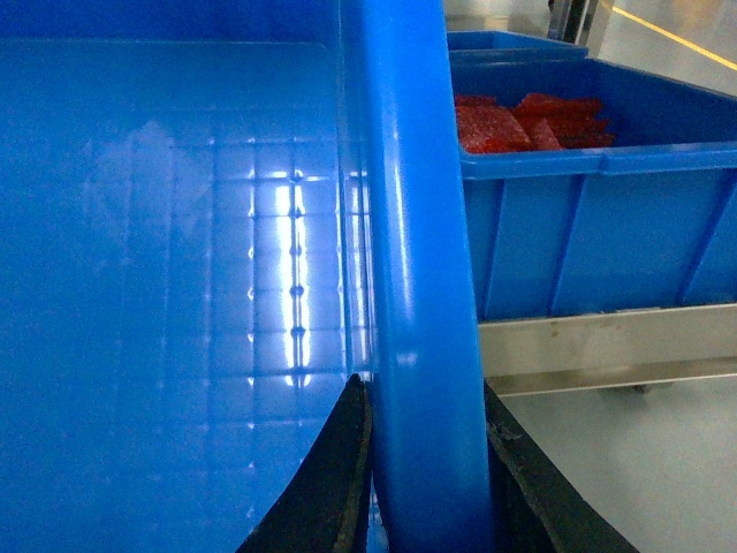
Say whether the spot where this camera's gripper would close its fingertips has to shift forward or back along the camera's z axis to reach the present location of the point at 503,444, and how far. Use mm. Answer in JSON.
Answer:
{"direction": "back", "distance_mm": 26}

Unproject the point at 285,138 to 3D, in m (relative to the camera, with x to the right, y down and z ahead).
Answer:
(-0.050, -0.078, 0.244)

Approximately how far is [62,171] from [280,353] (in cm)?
14.5

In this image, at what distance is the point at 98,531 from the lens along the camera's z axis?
201mm

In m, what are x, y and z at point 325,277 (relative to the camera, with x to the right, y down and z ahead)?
(-0.026, -0.004, 0.229)

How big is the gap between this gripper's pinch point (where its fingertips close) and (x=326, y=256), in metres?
0.139

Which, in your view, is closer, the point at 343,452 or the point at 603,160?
the point at 343,452

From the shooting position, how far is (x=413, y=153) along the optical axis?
8.1 cm

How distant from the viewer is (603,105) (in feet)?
2.359

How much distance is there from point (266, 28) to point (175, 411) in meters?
0.201

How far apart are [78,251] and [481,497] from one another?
231 millimetres

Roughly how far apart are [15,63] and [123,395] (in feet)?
0.607

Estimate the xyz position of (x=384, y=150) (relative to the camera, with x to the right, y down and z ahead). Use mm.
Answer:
(1, -24, 81)

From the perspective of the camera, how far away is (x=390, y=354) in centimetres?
7.3

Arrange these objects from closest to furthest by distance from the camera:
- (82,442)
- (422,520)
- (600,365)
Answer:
(422,520) → (82,442) → (600,365)

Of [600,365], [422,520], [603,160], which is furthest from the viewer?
[600,365]

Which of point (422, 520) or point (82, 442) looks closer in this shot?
point (422, 520)

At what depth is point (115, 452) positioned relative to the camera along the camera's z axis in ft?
0.679

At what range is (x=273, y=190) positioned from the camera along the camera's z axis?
24.3 centimetres

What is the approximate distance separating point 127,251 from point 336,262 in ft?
0.346

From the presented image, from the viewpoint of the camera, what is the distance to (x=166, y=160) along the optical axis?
0.786 ft

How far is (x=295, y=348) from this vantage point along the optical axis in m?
0.221

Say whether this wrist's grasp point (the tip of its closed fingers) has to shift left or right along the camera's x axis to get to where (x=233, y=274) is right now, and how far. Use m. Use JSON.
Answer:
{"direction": "left", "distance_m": 0.082}

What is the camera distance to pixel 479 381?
2.80 inches

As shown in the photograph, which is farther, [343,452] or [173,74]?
[173,74]

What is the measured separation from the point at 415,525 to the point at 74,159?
0.250 metres

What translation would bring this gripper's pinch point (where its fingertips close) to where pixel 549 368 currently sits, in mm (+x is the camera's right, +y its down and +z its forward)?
(166, 61, 369)
